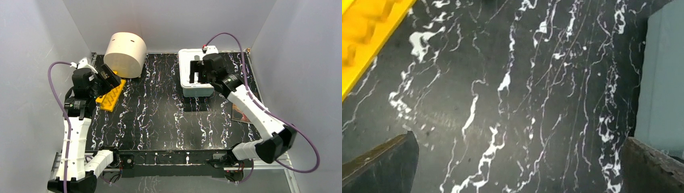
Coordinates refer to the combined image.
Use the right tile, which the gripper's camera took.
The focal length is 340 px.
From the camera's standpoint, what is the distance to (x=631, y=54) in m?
0.595

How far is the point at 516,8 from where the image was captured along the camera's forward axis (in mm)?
507

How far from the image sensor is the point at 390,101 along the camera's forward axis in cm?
41.5

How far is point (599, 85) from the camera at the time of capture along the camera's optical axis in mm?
555

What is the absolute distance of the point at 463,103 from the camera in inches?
17.85

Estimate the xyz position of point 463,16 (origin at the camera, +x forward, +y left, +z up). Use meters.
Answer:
(0.469, 0.067, 0.109)

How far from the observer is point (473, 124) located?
17.93 inches

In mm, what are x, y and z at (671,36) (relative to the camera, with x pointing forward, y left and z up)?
(540, -253, 95)

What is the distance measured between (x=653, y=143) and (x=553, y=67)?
0.630 feet

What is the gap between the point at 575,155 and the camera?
518mm

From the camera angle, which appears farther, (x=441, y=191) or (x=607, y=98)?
(x=607, y=98)

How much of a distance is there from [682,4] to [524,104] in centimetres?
30.2

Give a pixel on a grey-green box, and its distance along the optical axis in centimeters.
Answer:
(668, 85), 51.6 centimeters

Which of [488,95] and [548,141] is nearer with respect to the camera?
[488,95]

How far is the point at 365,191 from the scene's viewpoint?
0.101m

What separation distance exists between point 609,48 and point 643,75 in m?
0.078

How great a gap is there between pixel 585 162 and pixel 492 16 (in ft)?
0.850

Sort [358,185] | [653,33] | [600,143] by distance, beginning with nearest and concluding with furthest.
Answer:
1. [358,185]
2. [600,143]
3. [653,33]
